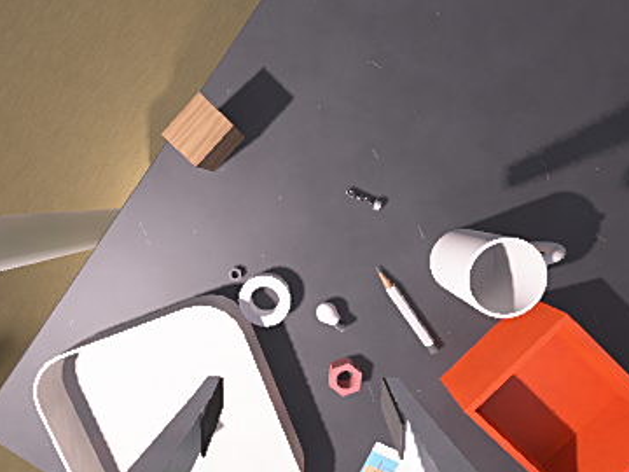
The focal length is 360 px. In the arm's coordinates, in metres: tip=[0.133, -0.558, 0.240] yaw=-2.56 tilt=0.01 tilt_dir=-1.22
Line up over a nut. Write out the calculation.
Nut: at (350, 381)
Spot straight below the gripper: (302, 281)
Offset right in the picture: about 0.053 m
Offset up in the picture: about -0.110 m
Picture right, in the arm's axes = (cos(yaw), sin(yaw)) = (cos(-2.56), sin(-2.56)) = (-0.836, -0.549)
Picture up, in the arm's axes = (-sin(yaw), cos(yaw)) = (0.549, -0.836)
Move = offset right * picture right + offset up * picture up = 0.053 * (-0.836, -0.549) + (-0.110) * (0.549, -0.836) = (-0.105, 0.063) m
Goal = tip + move = (0.133, -0.558) + (-0.105, 0.063) = (0.028, -0.495) m
Length of the move = sqrt((-0.105)^2 + 0.063^2) = 0.122 m
Lined up before moving (within 0.02 m)? 0.122 >= 0.02, so no
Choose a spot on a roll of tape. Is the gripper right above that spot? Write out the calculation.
Roll of tape: at (259, 313)
Spot straight below the gripper: (302, 281)
Offset right in the picture: about -0.045 m
Offset up in the picture: about -0.032 m
Picture right, in the arm's axes = (cos(yaw), sin(yaw)) = (cos(-2.56), sin(-2.56)) = (-0.836, -0.549)
Picture up, in the arm's axes = (-sin(yaw), cos(yaw)) = (0.549, -0.836)
Move = offset right * picture right + offset up * picture up = -0.045 * (-0.836, -0.549) + (-0.032) * (0.549, -0.836) = (0.020, 0.051) m
Goal = tip + move = (0.133, -0.558) + (0.020, 0.051) = (0.153, -0.507) m
Length of the move = sqrt(0.020^2 + 0.051^2) = 0.055 m
Lined up (within 0.02 m)? 0.055 >= 0.02, so no
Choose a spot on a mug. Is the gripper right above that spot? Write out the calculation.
Mug: at (495, 270)
Spot straight below the gripper: (302, 281)
Offset right in the picture: about 0.200 m
Offset up in the picture: about 0.015 m
Picture right, in the arm's axes = (cos(yaw), sin(yaw)) = (cos(-2.56), sin(-2.56)) = (-0.836, -0.549)
Picture up, in the arm's axes = (-sin(yaw), cos(yaw)) = (0.549, -0.836)
Move = offset right * picture right + offset up * picture up = 0.200 * (-0.836, -0.549) + 0.015 * (0.549, -0.836) = (-0.159, -0.122) m
Goal = tip + move = (0.133, -0.558) + (-0.159, -0.122) = (-0.026, -0.680) m
Length of the move = sqrt((-0.159)^2 + (-0.122)^2) = 0.200 m
Lined up (within 0.02 m)? 0.200 >= 0.02, so no
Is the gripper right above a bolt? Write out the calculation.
Bolt: at (366, 200)
Spot straight below the gripper: (302, 281)
Offset right in the picture: about 0.065 m
Offset up in the picture: about 0.088 m
Picture right, in the arm's axes = (cos(yaw), sin(yaw)) = (cos(-2.56), sin(-2.56)) = (-0.836, -0.549)
Picture up, in the arm's axes = (-sin(yaw), cos(yaw)) = (0.549, -0.836)
Move = offset right * picture right + offset up * picture up = 0.065 * (-0.836, -0.549) + 0.088 * (0.549, -0.836) = (-0.006, -0.109) m
Goal = tip + move = (0.133, -0.558) + (-0.006, -0.109) = (0.127, -0.667) m
Length of the move = sqrt((-0.006)^2 + (-0.109)^2) = 0.109 m
Lined up (within 0.02 m)? 0.109 >= 0.02, so no
